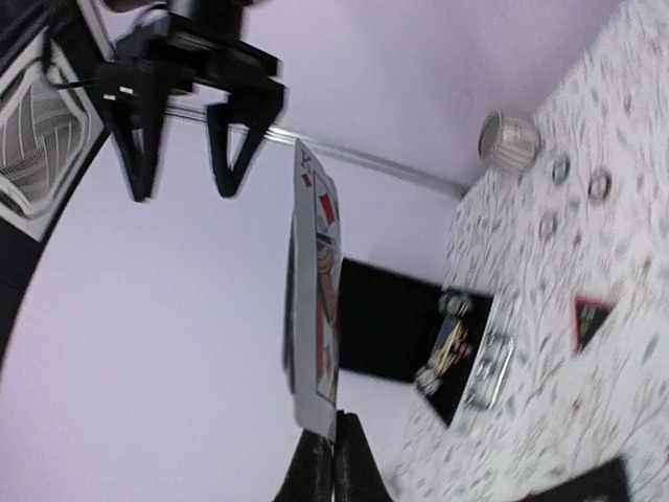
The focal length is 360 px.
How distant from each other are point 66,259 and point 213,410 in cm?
51.5

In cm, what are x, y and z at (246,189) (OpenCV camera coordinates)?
(-20.0, -13.3, 81.2)

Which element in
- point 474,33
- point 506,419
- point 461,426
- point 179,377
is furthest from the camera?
point 179,377

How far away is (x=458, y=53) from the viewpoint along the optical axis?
509 mm

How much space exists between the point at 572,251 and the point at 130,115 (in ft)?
1.429

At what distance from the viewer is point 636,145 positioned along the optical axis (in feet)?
0.843

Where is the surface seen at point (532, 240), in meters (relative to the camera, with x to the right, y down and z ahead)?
(0.279, -0.009, 0.441)

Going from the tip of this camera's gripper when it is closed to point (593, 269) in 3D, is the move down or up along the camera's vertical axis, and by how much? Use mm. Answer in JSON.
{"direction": "up", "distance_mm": 28}

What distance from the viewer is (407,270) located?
0.781 m

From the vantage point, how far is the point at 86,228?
74.3 cm

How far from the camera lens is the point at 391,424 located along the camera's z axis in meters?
0.662

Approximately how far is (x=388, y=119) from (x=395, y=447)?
0.684 metres

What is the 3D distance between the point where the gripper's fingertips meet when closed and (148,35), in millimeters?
205

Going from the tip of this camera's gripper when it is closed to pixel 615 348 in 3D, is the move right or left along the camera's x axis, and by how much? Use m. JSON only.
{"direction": "right", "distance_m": 0.247}

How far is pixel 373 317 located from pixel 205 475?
1.556ft

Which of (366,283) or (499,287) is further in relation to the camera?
(366,283)

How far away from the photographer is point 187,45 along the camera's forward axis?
0.534 feet

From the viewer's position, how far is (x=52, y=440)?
55.9 centimetres

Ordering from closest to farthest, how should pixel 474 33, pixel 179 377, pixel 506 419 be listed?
pixel 506 419
pixel 474 33
pixel 179 377

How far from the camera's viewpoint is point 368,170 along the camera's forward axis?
2.817 feet

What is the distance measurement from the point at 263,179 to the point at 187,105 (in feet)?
1.000

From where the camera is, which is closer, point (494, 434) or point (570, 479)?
point (570, 479)

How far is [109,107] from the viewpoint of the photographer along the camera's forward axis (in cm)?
17.0

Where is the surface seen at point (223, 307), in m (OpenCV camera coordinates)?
(-0.227, 0.128, 0.716)

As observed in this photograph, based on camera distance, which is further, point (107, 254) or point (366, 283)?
point (107, 254)

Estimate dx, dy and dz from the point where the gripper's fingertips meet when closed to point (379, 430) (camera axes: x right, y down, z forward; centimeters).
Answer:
(9.8, 32.2, 56.2)

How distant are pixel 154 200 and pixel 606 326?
2.897 ft
